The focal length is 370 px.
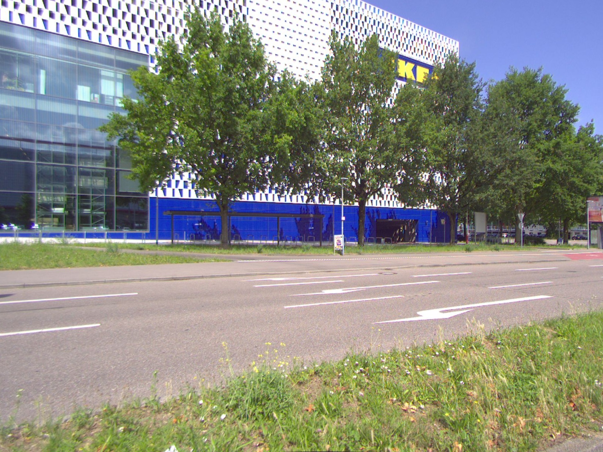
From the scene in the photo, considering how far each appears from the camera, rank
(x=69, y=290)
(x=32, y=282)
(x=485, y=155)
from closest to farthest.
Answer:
(x=69, y=290) < (x=32, y=282) < (x=485, y=155)

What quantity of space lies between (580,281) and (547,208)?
38.7 metres

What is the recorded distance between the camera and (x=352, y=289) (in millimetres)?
9394

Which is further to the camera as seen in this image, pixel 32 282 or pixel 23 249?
pixel 23 249

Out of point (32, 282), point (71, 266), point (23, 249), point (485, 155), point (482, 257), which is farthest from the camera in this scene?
point (485, 155)

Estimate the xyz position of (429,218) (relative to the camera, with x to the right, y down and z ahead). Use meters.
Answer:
(18.39, -1.04, 51.93)

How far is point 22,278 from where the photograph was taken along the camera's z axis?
12.1 metres

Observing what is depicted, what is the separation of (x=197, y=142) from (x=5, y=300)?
51.7 feet

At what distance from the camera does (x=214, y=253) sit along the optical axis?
68.4 ft

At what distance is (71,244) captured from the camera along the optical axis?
2016 cm

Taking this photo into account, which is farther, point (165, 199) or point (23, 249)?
point (165, 199)

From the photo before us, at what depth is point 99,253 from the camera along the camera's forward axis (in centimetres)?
1740

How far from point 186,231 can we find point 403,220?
101 ft

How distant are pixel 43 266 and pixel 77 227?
1933cm

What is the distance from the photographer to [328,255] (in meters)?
21.2

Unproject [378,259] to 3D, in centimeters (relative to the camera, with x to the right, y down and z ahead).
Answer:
(403, 170, 1915)

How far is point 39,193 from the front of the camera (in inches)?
1198

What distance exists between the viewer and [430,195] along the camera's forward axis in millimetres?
31406

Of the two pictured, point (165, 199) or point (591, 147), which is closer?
point (165, 199)

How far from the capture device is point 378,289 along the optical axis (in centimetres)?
933

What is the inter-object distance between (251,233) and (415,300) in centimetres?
3206

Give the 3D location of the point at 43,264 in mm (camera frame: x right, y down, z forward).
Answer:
(-9716, 1390, 14746)

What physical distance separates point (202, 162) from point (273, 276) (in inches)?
409
